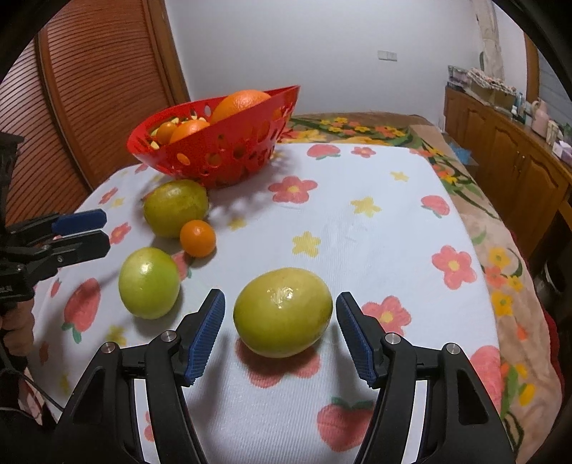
Is there a yellow-green fruit in this image? Format: JSON
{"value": true}
Pixel (x=423, y=113) from pixel (x=193, y=115), distance, in centimetres? Format: JSON
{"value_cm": 216.7}
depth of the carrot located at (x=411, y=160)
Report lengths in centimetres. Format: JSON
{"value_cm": null}
Quick one: depth of the flowered tablecloth located at (x=375, y=232), in centimetres? Format: JSON
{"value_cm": 18.0}
Which one is less deep in the scene, pixel (x=444, y=324) or pixel (x=196, y=266)? Format: JSON
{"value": "pixel (x=444, y=324)"}
